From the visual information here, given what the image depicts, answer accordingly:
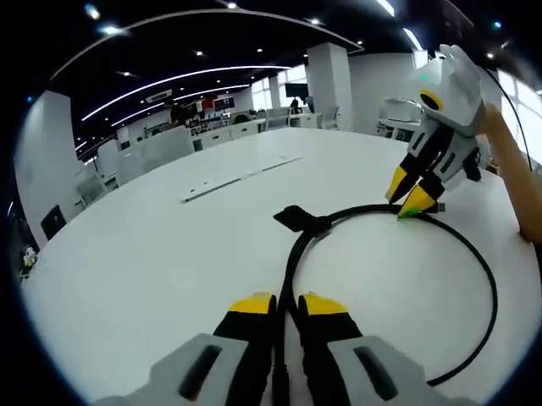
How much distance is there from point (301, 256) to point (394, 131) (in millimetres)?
2137

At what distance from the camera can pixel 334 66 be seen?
112.19 inches

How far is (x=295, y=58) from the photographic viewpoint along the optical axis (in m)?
3.91

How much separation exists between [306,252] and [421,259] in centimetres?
11.6

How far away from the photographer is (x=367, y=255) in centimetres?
14.9

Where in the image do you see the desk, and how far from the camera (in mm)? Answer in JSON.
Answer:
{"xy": [152, 254], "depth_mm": 180}

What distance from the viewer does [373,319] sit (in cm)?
9.7

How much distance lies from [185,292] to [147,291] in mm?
52

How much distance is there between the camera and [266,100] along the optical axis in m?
5.58

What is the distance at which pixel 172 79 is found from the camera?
10.070 ft

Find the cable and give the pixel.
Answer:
(475, 254)

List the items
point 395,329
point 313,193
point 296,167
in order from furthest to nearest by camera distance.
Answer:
point 296,167 → point 313,193 → point 395,329

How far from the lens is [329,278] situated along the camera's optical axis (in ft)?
0.45

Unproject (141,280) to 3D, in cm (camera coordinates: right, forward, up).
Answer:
(-16.0, 14.3, -8.1)

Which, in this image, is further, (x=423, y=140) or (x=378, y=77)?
(x=378, y=77)

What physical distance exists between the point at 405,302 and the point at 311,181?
0.772ft

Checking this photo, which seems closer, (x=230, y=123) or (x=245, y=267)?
(x=245, y=267)

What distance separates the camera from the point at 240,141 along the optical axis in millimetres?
759

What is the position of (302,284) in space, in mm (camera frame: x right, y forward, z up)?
(16, 135, -61)
